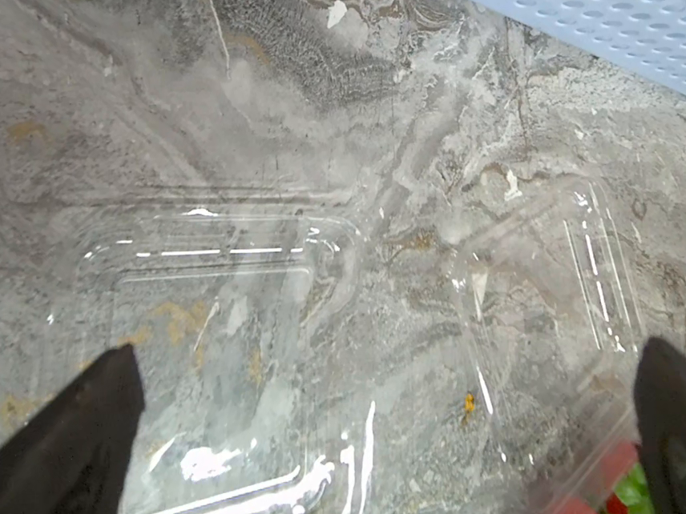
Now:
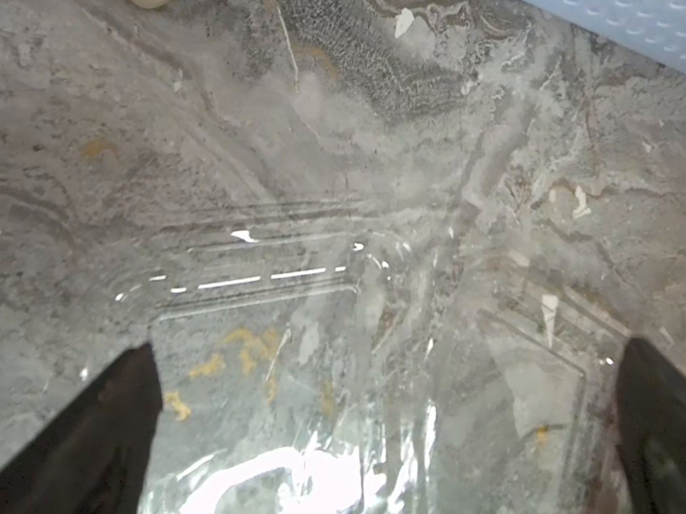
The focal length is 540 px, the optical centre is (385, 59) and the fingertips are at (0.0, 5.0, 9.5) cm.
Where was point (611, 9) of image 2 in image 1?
[536, 1]
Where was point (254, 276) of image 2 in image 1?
[183, 252]
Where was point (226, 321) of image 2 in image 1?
[154, 294]
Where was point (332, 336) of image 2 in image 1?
[260, 309]
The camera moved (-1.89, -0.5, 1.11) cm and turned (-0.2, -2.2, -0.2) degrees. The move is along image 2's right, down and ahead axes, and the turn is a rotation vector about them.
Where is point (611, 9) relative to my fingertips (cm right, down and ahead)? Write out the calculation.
Match in image 1: (536, 1)
Lens distortion: small
Without the rotation = (536, 1) rotated by (0.2, 2.2, 0.2) degrees = (559, -1)
Parallax in x = 559 − 611 = -52 px
Pixels from centre = 559 − 385 = 174 px
Depth = (focal length × move right − pixels from centre × move ahead) ÷ parallax = (540 × (-1.89) − 174 × 1.11) ÷ (-52) = (-1020.6 − 193.14) ÷ (-52) = -1213.74 ÷ (-52) = 23.3 cm
Right of the camera ≈ 9.8 cm
Down from the camera ≈ -2.0 cm
Offset = (right, down, depth) − fingertips = (9.8, -2.0, 23.3) − (0.0, 5.0, 9.5) = (9.8, -7.0, 13.8) cm
Between the fingers? no
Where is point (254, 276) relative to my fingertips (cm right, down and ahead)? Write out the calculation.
Match in image 1: (183, 252)
Lens distortion: small
Without the rotation = (183, 252) rotated by (0.2, 2.2, 0.2) degrees = (206, 247)
Parallax in x = 206 − 254 = -48 px
Pixels from centre = 206 − 385 = -179 px
Depth = (focal length × move right − pixels from centre × move ahead) ÷ parallax = (540 × (-1.89) − (-179) × 1.11) ÷ (-48) = (-1020.6 − (-198.69)) ÷ (-48) = -821.91 ÷ (-48) = 17.1 cm
Right of the camera ≈ -4.1 cm
Down from the camera ≈ 6.4 cm
Offset = (right, down, depth) − fingertips = (-4.1, 6.4, 17.1) − (0.0, 5.0, 9.5) = (-4.1, 1.4, 7.6) cm
Between the fingers? no
